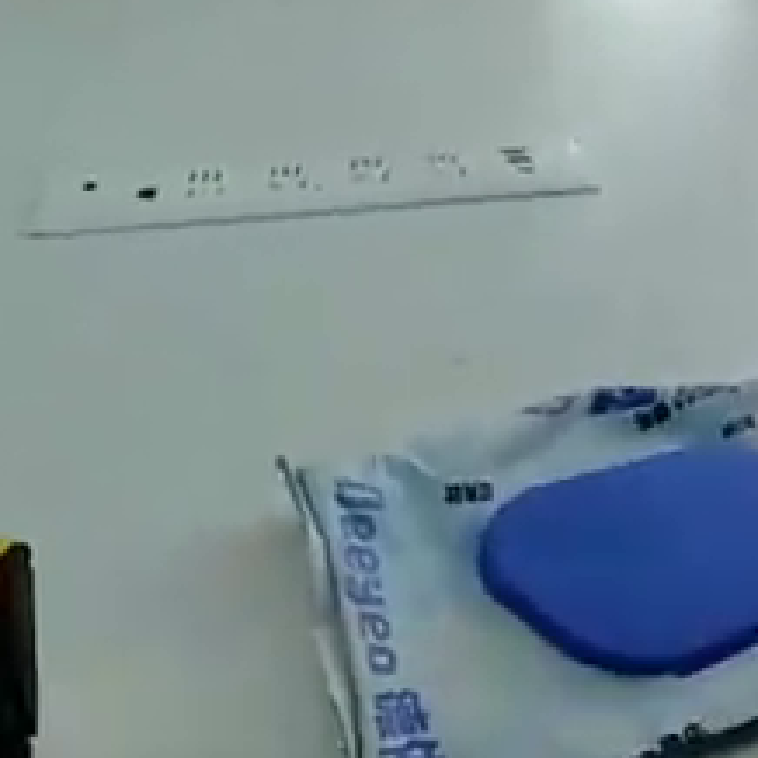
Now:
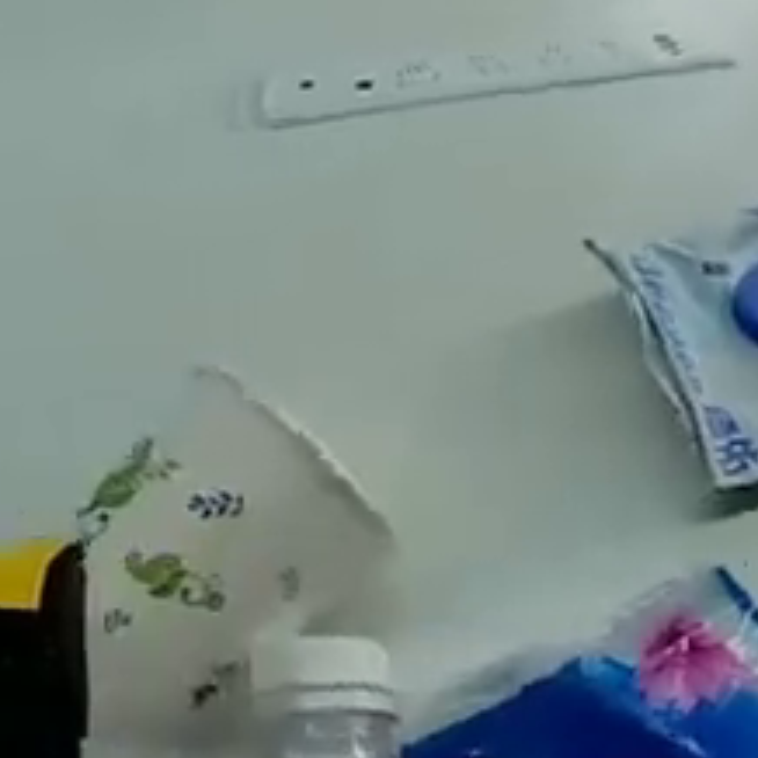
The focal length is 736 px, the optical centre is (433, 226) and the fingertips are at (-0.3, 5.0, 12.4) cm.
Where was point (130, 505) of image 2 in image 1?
out of view
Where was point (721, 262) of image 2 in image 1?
[478, 484]
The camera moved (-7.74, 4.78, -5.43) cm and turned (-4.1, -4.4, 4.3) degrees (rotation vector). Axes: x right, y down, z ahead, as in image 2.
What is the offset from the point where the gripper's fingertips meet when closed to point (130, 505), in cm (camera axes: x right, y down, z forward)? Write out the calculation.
In image 1: out of view, so can't triangulate
Estimated depth: about 14.7 cm
Right of the camera: about -6.8 cm
Down from the camera: about 6.3 cm
Offset = (right, down, depth) - fingertips = (-6.8, 6.3, 14.7) - (-0.3, 5.0, 12.4) = (-6.5, 1.3, 2.3) cm
Between the fingers? no
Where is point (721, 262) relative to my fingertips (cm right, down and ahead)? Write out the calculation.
In image 1: (478, 484)
Lens distortion: too large to triangulate
Estimated depth: about 27.4 cm
Right of the camera: about 11.4 cm
Down from the camera: about 1.4 cm
Offset = (right, down, depth) - fingertips = (11.4, 1.4, 27.4) - (-0.3, 5.0, 12.4) = (11.7, -3.6, 15.0) cm
Between the fingers? no
